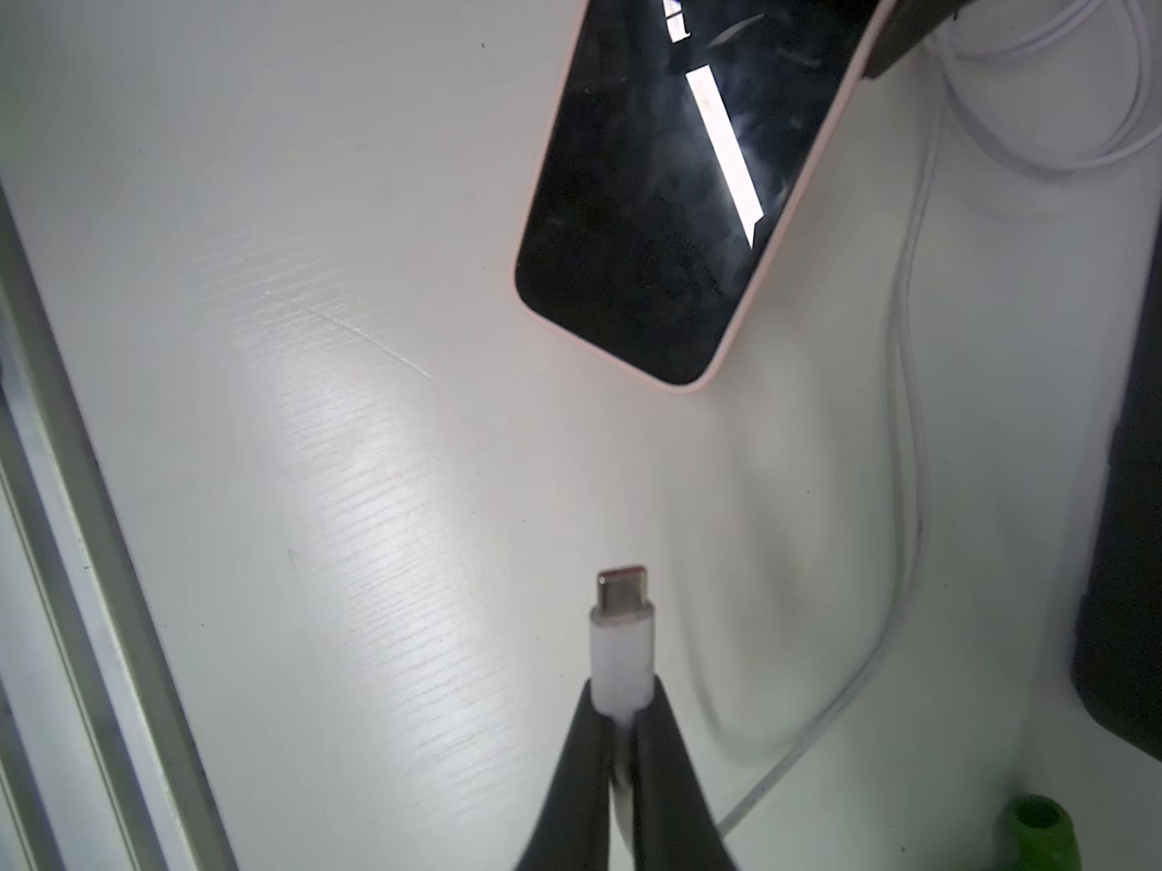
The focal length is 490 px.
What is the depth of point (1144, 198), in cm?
22.1
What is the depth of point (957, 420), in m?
0.207
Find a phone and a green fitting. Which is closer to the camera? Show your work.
Phone: at (704, 88), depth ≈ 12.0 cm
Green fitting: at (1038, 824), depth ≈ 19.2 cm
Depths: 12.0 < 19.2
Closer: phone
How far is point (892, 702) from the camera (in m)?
0.197
